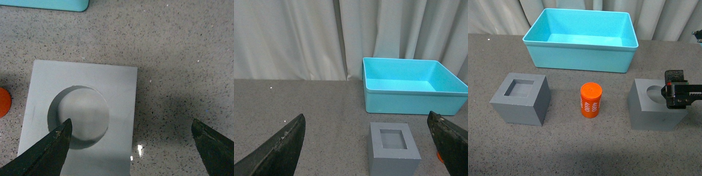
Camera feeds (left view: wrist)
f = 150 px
### would 40 mm of forward travel leave the gripper short of the orange cylinder at (4, 103)
Write 1 for yes and 0 for no.
1

### how much do i slide the jaws over and up or down so they're lined up on the round-recess cube at (117, 92)
[millimetres]
8 mm left; 9 mm up.

### What's the distance from my viewpoint to the round-recess cube at (117, 92)? [millimetres]
Around 117 mm.

### The orange cylinder at (4, 103), left or right of the fingertips, and how much? [millimetres]
156 mm left.

